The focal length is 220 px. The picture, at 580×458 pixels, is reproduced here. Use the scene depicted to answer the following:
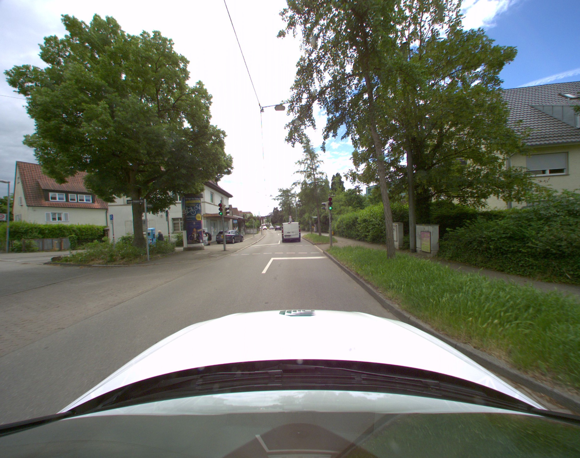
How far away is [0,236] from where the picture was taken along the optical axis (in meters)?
21.9

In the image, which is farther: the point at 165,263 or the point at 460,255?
the point at 165,263

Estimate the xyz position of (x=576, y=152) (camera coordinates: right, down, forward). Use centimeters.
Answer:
(1664, -437, 1277)

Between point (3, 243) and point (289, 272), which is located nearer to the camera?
point (289, 272)

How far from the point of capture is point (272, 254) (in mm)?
12058

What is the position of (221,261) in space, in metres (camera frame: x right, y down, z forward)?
(-3.50, 1.62, 10.40)

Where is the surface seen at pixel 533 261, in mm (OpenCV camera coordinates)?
(5993, 832, 5430)

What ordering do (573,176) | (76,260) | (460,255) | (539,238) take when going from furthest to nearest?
(573,176)
(76,260)
(460,255)
(539,238)

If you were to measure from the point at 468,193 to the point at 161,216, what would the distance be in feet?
82.6

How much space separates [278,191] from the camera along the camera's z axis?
57.2 meters

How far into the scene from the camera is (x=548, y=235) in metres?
5.29

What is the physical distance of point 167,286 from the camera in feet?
20.4

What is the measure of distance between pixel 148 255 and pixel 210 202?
13.7 m

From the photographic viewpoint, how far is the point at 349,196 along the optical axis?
149ft

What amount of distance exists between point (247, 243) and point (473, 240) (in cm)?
1882

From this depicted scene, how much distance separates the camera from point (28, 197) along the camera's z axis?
27.9 metres

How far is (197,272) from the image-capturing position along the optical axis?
8.12 m

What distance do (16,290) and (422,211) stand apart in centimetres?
1575

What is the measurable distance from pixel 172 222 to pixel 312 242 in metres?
14.9

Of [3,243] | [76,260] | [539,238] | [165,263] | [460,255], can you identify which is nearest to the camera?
[539,238]

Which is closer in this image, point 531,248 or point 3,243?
point 531,248

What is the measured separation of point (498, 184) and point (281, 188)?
1978 inches

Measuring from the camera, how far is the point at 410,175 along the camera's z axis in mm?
10505
